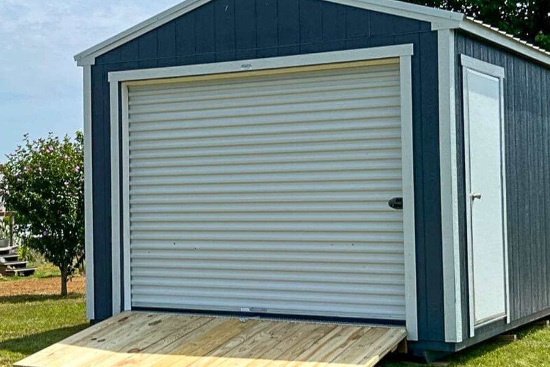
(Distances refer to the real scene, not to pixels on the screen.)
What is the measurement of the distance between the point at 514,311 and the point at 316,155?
7.33 ft

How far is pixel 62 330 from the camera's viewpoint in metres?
9.15

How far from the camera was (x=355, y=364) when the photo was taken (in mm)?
6200

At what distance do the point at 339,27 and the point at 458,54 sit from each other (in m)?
1.02

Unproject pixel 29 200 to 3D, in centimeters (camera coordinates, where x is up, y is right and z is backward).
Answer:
(-23, -342, -1273)

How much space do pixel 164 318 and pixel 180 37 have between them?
98.8 inches

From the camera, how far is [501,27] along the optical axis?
1559cm

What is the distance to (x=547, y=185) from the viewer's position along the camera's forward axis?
8817 mm

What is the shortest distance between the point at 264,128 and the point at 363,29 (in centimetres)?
127

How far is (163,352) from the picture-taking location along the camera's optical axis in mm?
6989

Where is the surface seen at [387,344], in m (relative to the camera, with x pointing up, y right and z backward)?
(-1.19, 0.83, -6.59)

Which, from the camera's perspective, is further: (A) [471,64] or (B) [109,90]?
(B) [109,90]

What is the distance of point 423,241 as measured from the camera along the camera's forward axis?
694 centimetres

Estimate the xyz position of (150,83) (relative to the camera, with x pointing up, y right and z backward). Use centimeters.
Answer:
(93, -116, -840)

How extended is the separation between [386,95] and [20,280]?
36.8 ft

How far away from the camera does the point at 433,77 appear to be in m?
6.88

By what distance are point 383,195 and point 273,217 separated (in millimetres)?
1058

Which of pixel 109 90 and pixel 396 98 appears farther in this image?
pixel 109 90

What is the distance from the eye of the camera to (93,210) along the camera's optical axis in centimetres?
863

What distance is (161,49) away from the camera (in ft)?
27.1
